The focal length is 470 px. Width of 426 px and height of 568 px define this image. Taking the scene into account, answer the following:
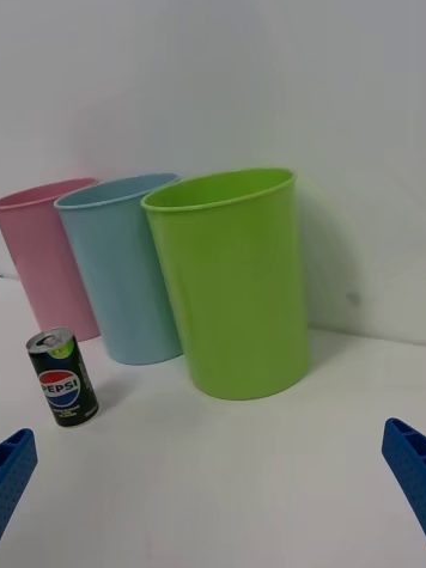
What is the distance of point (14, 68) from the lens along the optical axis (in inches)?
30.15

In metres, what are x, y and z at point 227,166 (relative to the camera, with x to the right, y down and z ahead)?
(0.019, -0.149, 0.609)

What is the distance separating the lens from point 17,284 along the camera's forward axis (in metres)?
1.049

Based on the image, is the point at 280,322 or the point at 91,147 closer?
the point at 280,322

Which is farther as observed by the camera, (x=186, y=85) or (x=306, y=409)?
(x=186, y=85)

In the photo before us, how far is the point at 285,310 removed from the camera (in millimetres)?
486

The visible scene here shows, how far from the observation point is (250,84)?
54.7 centimetres

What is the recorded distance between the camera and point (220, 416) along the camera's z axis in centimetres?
49.6

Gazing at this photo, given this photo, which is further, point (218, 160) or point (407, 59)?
point (218, 160)

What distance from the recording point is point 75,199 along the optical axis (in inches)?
25.18

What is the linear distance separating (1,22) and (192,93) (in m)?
0.376

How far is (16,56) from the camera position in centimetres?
75.3

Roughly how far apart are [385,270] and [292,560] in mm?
334

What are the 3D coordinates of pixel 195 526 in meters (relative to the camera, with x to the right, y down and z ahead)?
(-0.014, 0.197, 0.371)

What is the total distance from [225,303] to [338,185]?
0.195 metres

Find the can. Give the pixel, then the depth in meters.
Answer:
(61,379), 0.500 meters

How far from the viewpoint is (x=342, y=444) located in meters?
0.428

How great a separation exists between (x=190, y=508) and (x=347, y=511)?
12.8cm
